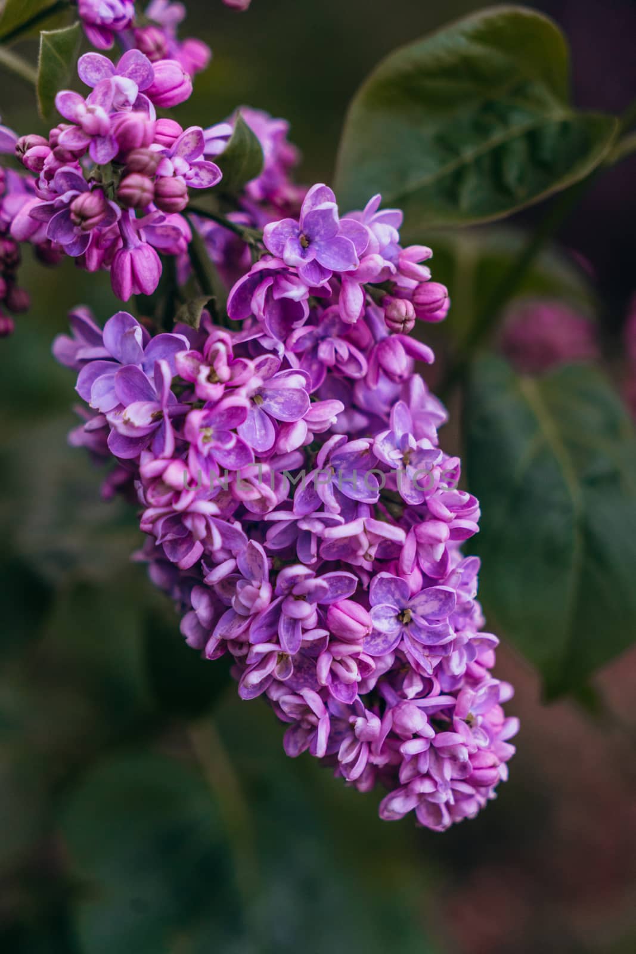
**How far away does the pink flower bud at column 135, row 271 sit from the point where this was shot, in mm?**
about 235 millimetres

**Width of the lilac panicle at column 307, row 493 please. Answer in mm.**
about 56 millimetres

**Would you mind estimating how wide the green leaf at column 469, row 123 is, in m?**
about 0.045 metres

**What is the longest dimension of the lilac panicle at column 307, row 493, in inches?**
about 5.2 inches

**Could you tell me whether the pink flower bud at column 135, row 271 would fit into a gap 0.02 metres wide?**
yep

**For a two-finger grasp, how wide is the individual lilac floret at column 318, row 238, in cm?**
about 1.9 centimetres

